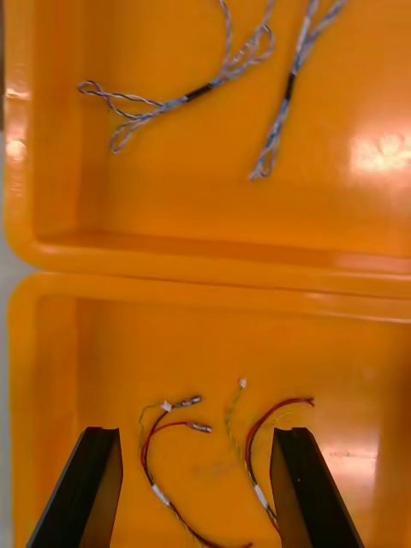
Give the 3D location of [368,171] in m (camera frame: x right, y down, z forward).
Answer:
(0.127, -0.076, 0.250)

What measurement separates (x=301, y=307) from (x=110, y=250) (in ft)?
0.386

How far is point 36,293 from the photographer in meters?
0.196

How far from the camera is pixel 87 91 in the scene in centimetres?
23.6

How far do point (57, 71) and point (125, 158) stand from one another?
0.066 m

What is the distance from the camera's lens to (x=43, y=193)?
198 mm

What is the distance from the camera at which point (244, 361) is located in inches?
10.79

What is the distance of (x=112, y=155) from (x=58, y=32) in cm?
7.7

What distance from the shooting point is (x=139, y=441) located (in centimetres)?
28.4

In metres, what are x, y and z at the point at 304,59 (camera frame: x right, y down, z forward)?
(0.074, -0.150, 0.234)

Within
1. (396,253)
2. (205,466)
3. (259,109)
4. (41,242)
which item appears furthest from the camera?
(205,466)

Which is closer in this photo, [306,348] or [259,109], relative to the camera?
[259,109]

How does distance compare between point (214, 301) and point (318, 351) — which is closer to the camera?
point (214, 301)

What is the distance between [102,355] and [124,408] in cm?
4.9

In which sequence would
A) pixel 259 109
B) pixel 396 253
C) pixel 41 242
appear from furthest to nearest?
pixel 396 253 → pixel 259 109 → pixel 41 242

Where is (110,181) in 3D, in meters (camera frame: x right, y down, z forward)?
(-0.064, -0.068, 0.249)

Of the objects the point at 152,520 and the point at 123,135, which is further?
the point at 152,520

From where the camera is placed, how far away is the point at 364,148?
9.73 inches

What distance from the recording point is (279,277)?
19.9cm

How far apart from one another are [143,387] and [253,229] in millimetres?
155

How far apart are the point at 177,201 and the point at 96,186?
6.1cm

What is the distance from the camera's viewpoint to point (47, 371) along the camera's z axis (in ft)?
0.731

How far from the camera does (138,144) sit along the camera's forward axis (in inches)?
9.62
